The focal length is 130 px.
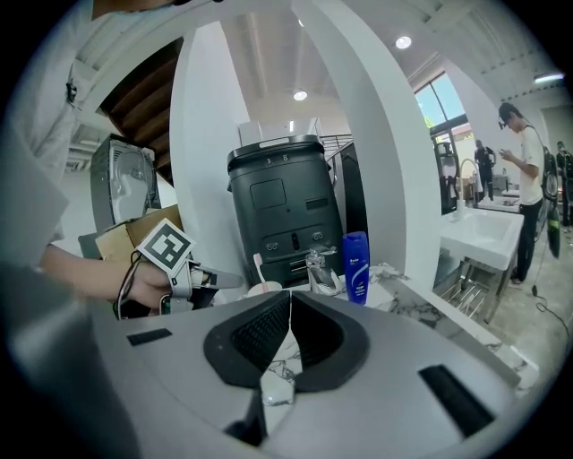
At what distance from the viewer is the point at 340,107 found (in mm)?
4378

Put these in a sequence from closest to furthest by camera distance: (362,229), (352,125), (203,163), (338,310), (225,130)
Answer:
(338,310) → (352,125) → (203,163) → (362,229) → (225,130)

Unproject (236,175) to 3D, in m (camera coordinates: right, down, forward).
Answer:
(-0.268, -0.249, 0.621)

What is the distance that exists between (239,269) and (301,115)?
6.161 m

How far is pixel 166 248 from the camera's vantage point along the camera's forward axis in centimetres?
15.3

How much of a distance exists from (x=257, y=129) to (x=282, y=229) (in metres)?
1.529

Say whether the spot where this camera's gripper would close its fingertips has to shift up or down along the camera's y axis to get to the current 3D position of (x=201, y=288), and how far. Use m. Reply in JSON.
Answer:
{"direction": "down", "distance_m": 0.065}

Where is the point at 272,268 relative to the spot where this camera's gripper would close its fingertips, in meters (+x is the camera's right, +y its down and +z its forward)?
(-0.086, 0.166, 0.561)

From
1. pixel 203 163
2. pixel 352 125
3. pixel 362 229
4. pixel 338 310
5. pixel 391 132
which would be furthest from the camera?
pixel 362 229

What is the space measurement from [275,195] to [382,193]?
449mm

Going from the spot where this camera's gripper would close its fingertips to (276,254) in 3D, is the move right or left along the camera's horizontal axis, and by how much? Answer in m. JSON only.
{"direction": "left", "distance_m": 0.066}

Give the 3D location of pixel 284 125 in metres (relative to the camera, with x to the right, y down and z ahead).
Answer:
(-0.272, -4.104, 4.783)

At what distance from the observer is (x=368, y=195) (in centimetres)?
53.8

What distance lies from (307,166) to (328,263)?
500 millimetres

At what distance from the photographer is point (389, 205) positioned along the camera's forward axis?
40.8 centimetres

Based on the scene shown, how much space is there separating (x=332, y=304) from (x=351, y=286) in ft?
0.777

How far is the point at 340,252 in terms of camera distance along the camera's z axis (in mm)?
694

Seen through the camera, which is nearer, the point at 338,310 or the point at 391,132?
the point at 338,310

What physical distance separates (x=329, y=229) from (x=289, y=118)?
5.959 meters

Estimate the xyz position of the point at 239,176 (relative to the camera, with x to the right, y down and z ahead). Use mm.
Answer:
(-251, -242, 616)

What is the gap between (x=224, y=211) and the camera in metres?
0.826

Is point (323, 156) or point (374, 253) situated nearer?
point (374, 253)

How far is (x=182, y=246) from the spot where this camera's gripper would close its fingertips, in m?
0.171

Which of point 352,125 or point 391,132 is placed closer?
point 391,132

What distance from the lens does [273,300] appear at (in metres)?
0.088

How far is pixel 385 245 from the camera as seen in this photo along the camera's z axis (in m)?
0.474

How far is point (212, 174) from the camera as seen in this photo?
736mm
